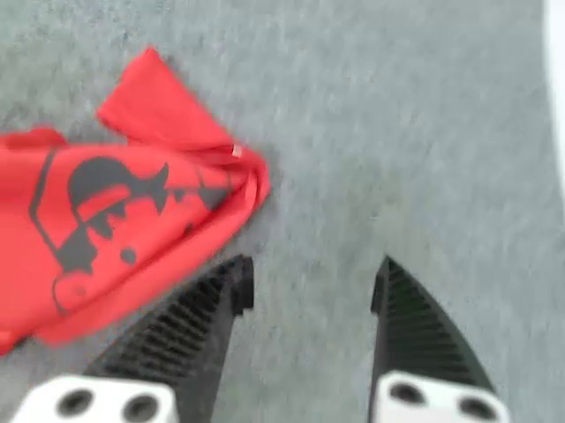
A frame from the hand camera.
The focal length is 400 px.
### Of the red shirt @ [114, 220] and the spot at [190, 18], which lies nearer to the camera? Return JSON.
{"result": "red shirt @ [114, 220]"}

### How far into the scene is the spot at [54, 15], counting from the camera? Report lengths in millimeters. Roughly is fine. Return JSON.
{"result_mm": 293}

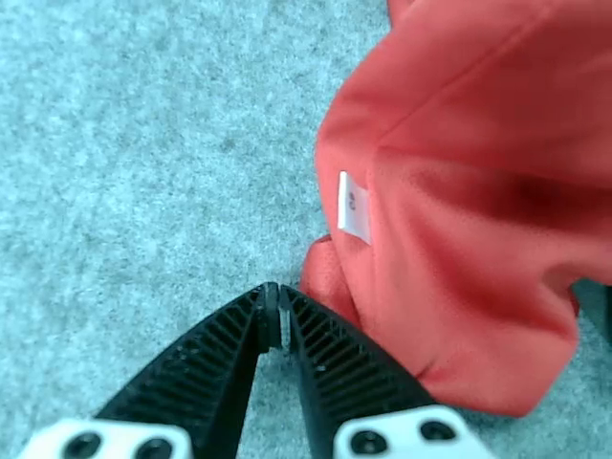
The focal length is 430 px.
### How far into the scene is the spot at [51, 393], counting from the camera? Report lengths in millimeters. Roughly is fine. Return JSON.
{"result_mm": 133}

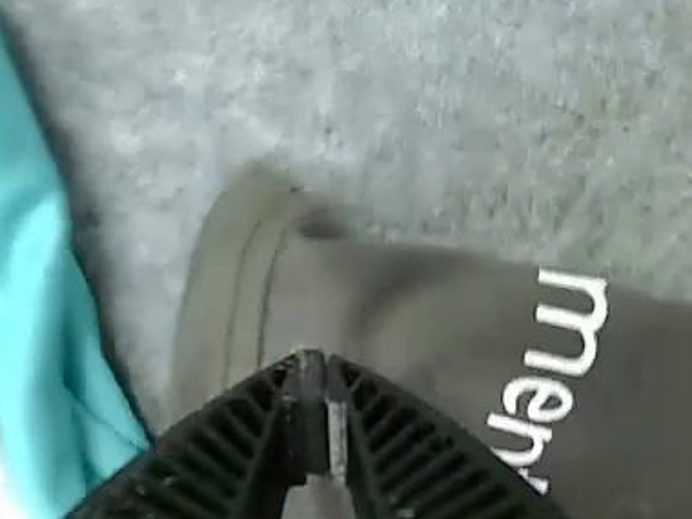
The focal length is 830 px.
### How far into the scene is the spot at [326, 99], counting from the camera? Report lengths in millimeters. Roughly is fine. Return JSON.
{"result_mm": 161}

